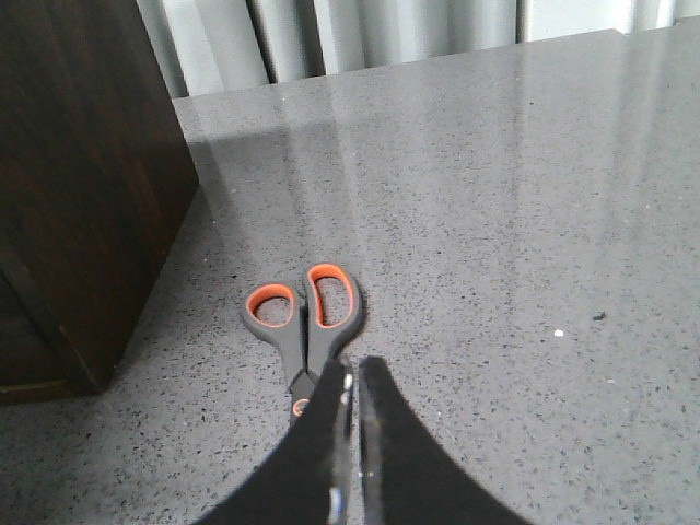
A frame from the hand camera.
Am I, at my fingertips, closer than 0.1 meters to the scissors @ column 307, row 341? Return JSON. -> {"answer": false}
